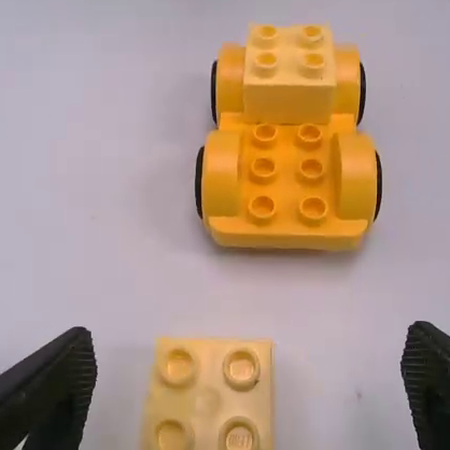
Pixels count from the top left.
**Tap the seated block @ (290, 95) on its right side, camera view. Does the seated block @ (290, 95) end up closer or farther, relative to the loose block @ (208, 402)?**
closer

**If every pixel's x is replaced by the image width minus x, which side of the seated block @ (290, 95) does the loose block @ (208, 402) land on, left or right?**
right

